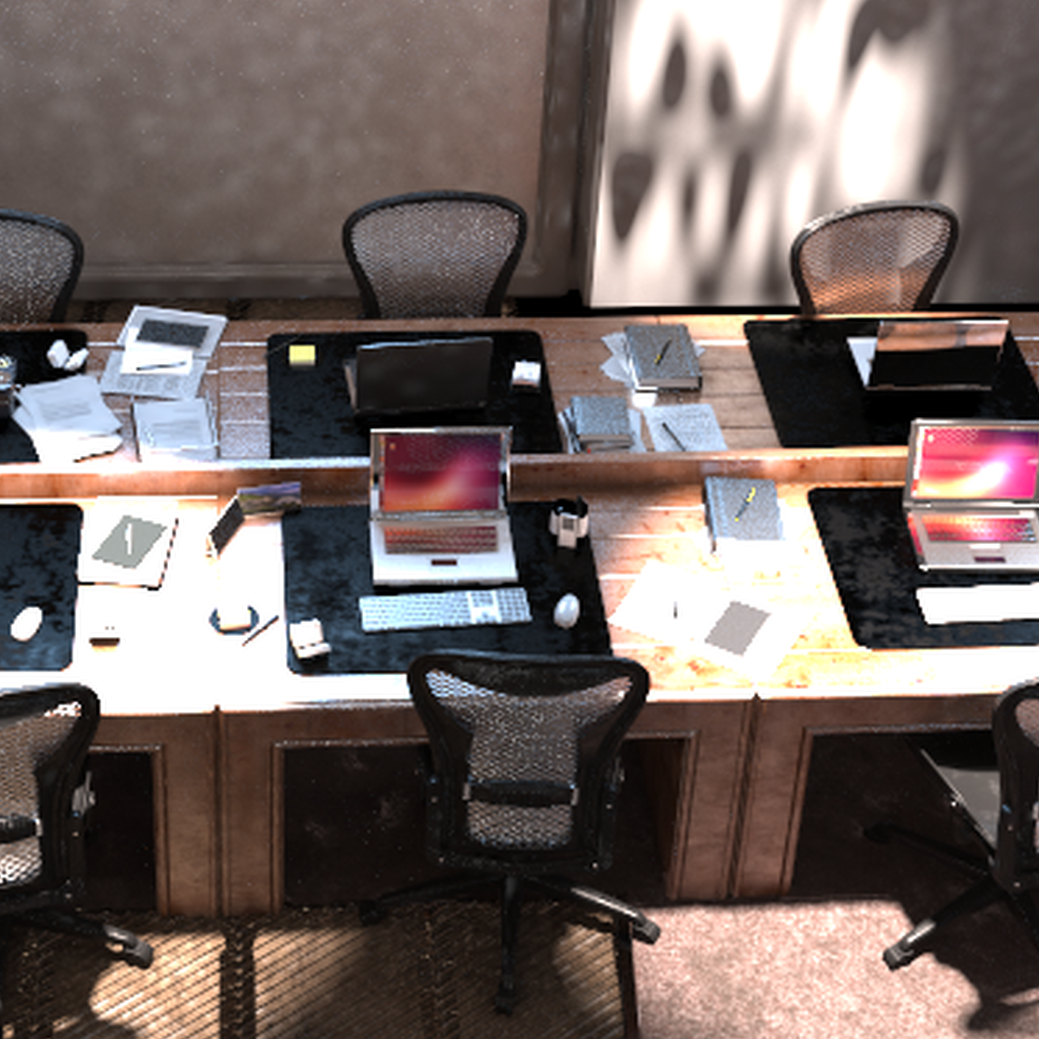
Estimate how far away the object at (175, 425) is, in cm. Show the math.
Edge pixels: (134, 429), (216, 429)
Physical span ≈ 23.8 cm
Apparent span = 216 − 134 = 82 px
Focal length ≈ 2470 px
Depth = focal length × physical span / apparent span = 2470 × 23.8 / 82 = 716.9 cm
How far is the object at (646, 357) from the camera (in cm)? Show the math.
Edge pixels: (602, 366), (700, 366)
Physical span ≈ 30.0 cm
Apparent span = 700 − 602 = 98 px
Depth = focal length × physical span / apparent span = 2470 × 30.0 / 98 = 756.1 cm
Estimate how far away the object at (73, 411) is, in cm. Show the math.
Edge pixels: (12, 417), (121, 422)
Physical span ≈ 31.7 cm
Apparent span = √((121 − 12)² + (422 − 417)²) = 109 px
Depth = focal length × physical span / apparent span = 2470 × 31.7 / 109 = 718.3 cm
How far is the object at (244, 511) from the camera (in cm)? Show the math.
Edge pixels: (209, 535), (299, 483)
Physical span ≈ 28.6 cm
Apparent span = √((299 − 209)² + (535 − 483)²) = 104 px
Depth = focal length × physical span / apparent span = 2470 × 28.6 / 104 = 679.2 cm
